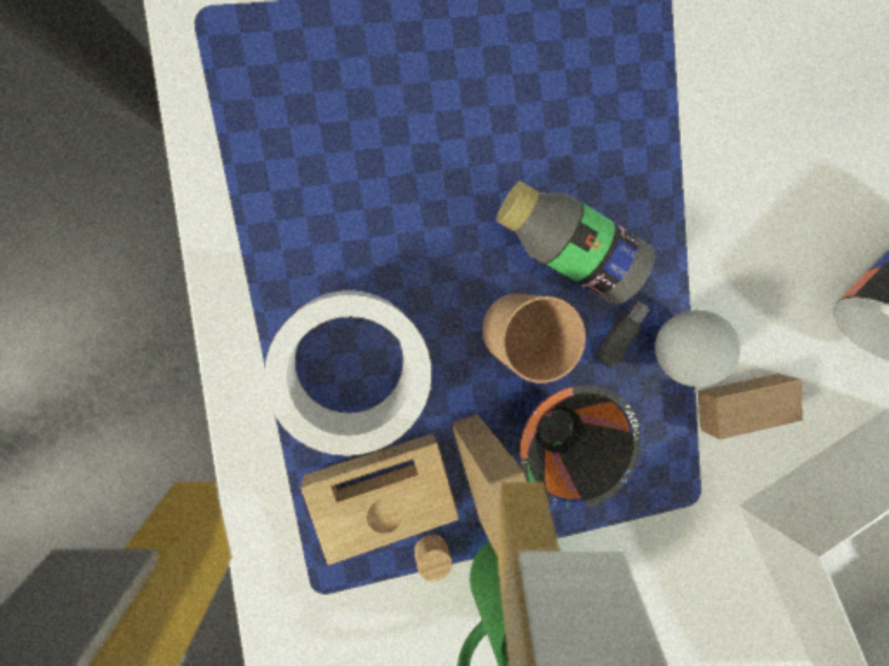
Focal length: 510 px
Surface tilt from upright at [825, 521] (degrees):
0
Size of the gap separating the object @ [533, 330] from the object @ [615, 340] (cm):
4.0
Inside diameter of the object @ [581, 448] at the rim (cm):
7.8
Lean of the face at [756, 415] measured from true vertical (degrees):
90
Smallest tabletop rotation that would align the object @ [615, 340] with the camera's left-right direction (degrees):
56
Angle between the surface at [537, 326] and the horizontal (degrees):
0
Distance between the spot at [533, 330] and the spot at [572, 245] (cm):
7.6
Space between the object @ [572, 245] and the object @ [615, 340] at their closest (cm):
2.0
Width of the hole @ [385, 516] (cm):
2.6
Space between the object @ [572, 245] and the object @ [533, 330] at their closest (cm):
2.1
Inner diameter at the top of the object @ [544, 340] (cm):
5.3
